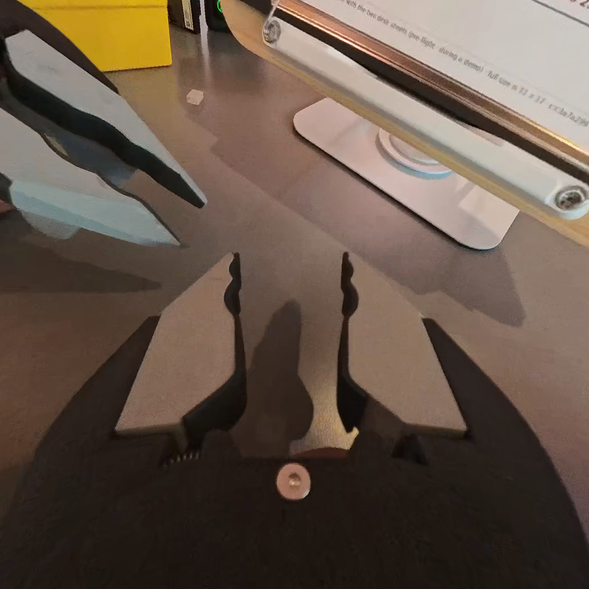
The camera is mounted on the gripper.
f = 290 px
The distance from the camera to the spot at (417,343) is 84 millimeters.
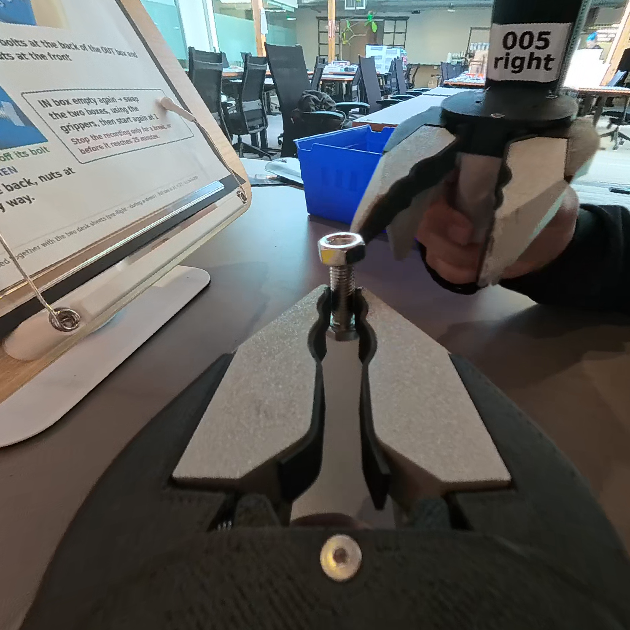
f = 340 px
The distance from the camera to the spot at (379,556) is 49 millimeters.
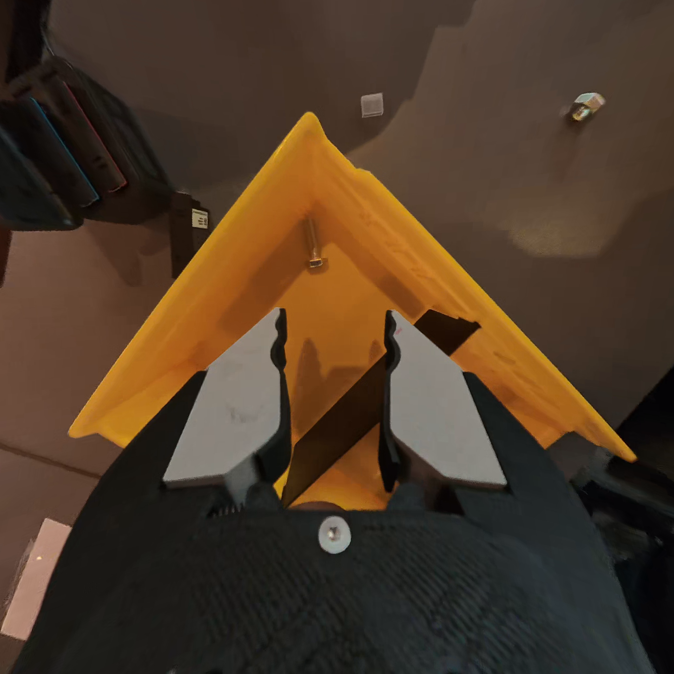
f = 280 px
The distance from the camera to the spot at (182,404) is 81 millimeters.
